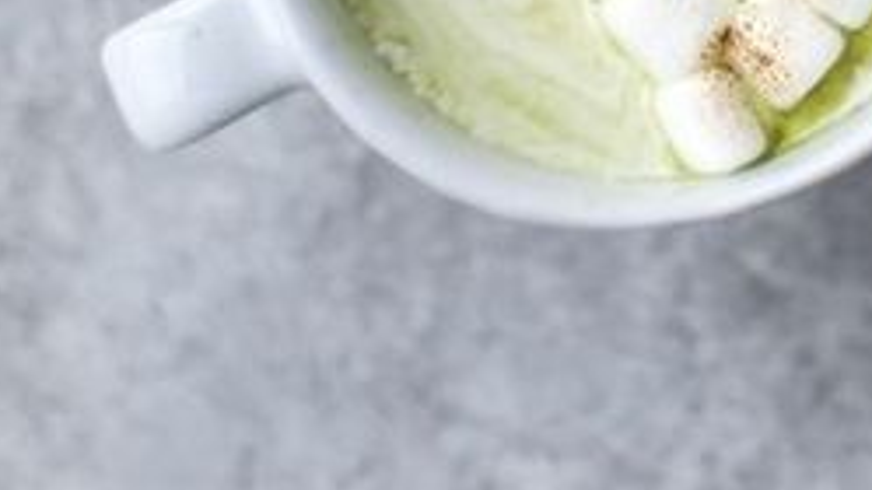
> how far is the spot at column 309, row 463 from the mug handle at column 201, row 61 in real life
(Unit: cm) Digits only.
8.5
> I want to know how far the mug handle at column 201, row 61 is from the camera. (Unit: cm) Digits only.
54.8
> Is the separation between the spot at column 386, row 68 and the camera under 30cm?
No.
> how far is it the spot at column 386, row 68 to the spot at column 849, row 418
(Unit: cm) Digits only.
8.7
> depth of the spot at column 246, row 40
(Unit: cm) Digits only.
55.1
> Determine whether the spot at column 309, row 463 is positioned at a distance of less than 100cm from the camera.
Yes.
